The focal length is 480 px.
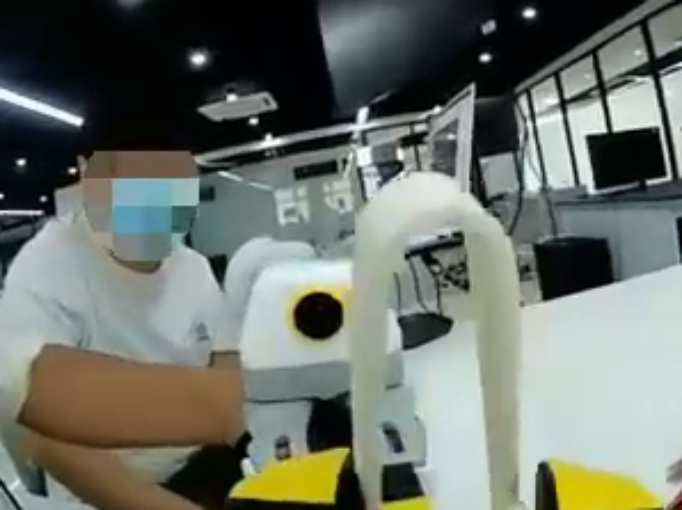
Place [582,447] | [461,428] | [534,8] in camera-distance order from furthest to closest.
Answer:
[534,8]
[461,428]
[582,447]

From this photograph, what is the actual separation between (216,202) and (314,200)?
3.625 feet

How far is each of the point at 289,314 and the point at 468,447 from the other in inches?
8.44

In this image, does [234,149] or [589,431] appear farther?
[234,149]

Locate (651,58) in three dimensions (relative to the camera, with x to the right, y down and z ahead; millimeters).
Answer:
(2729, -1814, 3440)

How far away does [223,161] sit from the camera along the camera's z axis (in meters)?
5.11

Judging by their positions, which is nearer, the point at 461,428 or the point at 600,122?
the point at 461,428

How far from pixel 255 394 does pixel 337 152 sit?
4.87 metres

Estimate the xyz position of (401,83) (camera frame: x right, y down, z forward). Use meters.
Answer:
(0.105, -0.320, 0.856)

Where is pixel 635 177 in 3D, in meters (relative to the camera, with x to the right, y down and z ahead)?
(1.765, -0.476, 2.510)

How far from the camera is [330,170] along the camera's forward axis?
16.342 ft

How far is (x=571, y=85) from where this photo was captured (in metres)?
4.87

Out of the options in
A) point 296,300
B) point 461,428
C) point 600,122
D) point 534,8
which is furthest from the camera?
point 600,122

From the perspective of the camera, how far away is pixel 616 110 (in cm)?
415.0

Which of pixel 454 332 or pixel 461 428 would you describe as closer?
pixel 461 428

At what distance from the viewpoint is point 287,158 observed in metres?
5.02

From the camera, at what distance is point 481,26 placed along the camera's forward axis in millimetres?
632

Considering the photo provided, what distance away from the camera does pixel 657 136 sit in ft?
8.14

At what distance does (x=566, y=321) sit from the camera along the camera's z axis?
58.5cm

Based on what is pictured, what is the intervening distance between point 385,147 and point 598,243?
289.9 cm

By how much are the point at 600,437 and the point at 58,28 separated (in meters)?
4.17

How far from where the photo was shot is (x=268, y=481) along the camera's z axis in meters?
0.09

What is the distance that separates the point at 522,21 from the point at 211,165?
3610mm
